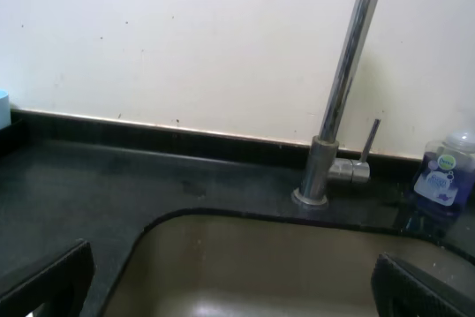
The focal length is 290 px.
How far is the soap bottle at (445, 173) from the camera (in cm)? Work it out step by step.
Actual size ≈ 13.6 cm
Edge pixels: (424, 212), (471, 130)
Size in pixels = √((471 - 424)² + (212 - 130)²) = 95 px
Depth = focal length × actual size / size in pixels = 290 × 13.6 / 95 = 41.5 cm
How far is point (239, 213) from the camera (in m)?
0.393
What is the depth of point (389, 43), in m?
0.440
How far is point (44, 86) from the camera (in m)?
0.483
